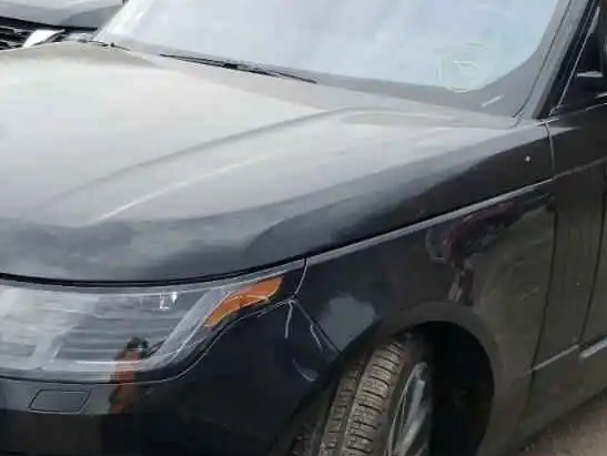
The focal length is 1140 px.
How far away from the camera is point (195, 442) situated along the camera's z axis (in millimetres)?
2189

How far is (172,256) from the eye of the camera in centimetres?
221

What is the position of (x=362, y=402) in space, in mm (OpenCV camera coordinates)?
(129, 384, 2507)

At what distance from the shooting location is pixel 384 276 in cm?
249

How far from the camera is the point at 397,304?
98.9 inches

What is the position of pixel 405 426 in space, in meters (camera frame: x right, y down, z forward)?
(0.25, 0.49, 2.79)

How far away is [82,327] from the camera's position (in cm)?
216

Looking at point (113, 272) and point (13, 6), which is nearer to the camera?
point (113, 272)

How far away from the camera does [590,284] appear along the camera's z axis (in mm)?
3304

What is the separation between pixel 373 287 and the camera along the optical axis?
246 centimetres

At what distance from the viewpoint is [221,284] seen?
7.29 ft

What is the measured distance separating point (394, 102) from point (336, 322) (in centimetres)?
94

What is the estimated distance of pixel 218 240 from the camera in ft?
7.38

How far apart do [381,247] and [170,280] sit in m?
0.52

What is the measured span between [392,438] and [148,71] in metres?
1.31

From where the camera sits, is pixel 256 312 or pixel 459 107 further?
pixel 459 107

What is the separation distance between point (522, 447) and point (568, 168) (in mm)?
1075

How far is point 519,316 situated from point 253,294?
997mm

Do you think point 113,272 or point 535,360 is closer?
point 113,272

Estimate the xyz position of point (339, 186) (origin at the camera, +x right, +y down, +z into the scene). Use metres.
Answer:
(0.08, -0.09, 2.49)

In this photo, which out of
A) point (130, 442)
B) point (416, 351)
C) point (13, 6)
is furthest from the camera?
point (13, 6)

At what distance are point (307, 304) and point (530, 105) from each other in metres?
1.09

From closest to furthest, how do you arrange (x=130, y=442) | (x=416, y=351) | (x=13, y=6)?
(x=130, y=442) < (x=416, y=351) < (x=13, y=6)
